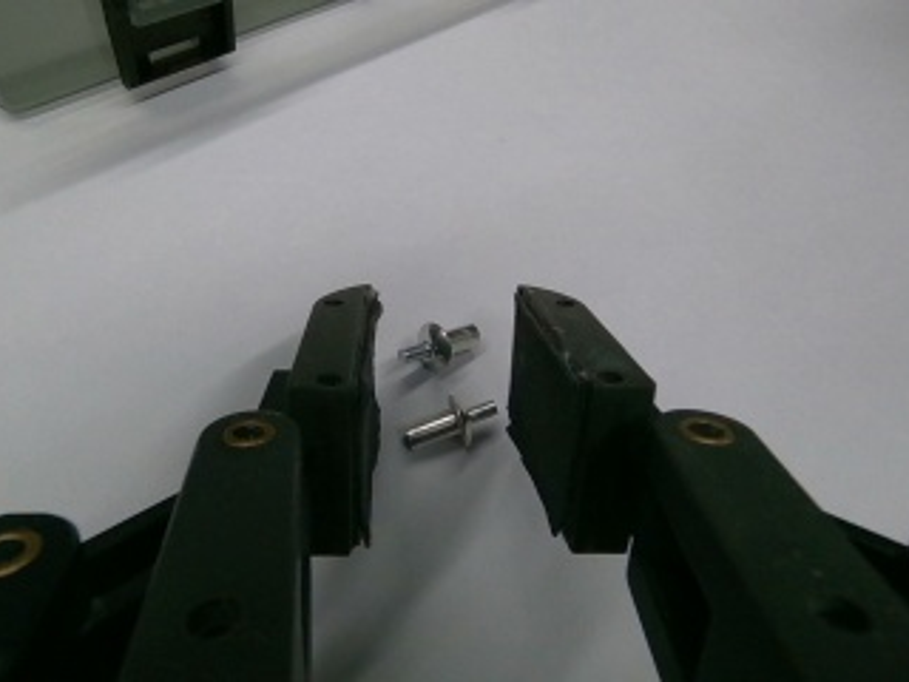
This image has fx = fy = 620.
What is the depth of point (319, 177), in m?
0.14
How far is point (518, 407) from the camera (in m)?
0.11
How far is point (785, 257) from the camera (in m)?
0.15
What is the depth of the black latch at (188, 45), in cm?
13.7
